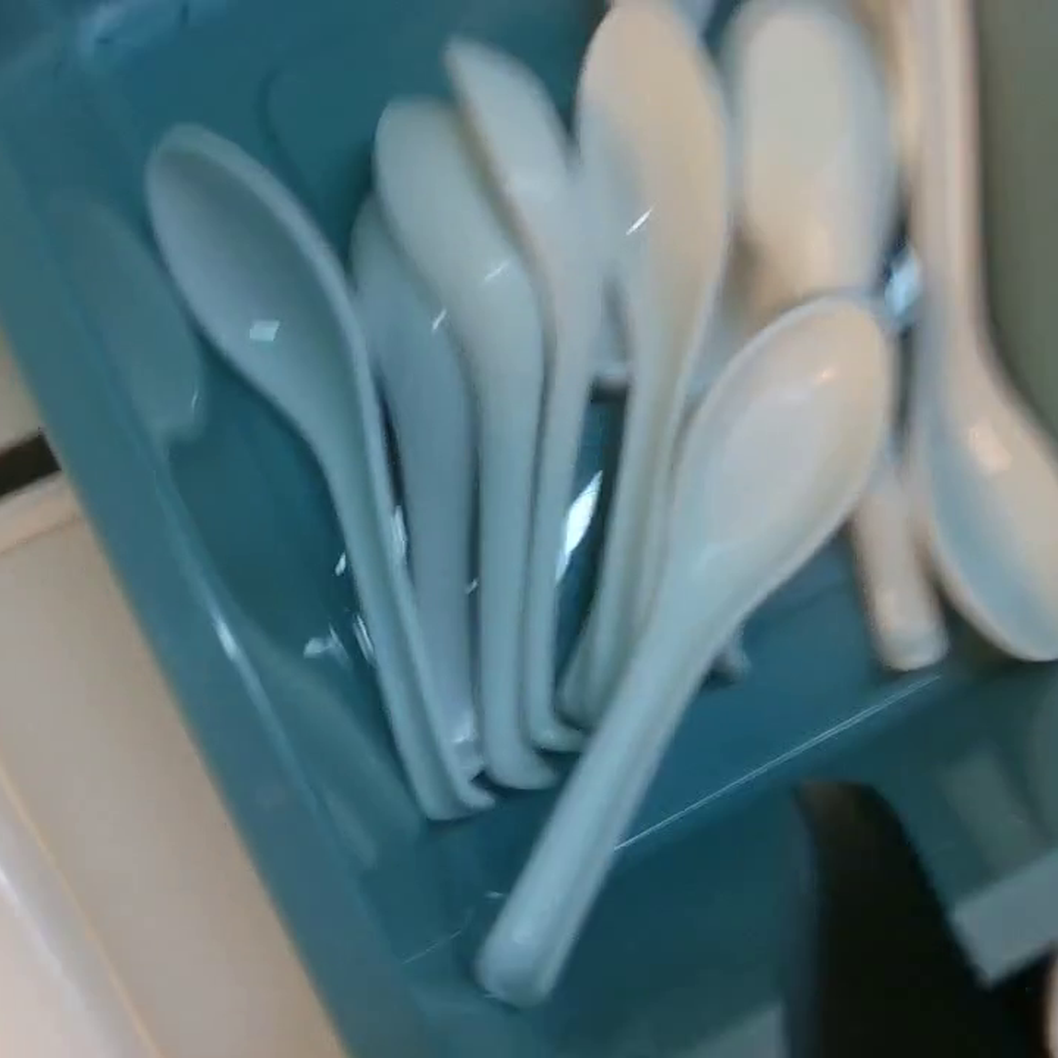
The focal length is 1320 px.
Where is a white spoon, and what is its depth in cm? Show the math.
Location: (745, 485)
Endpoints: (488, 989), (862, 299)
Size in pixels = sqrt((862 - 488)**2 + (989 - 299)**2) = 785 px
Actual size ~ 15.1 cm
Depth = focal length * actual size / size in pixels = 1320 * 15.1 / 785 = 25.4 cm
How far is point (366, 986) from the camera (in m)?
0.20
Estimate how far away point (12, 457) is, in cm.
28.4
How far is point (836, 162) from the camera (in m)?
0.28
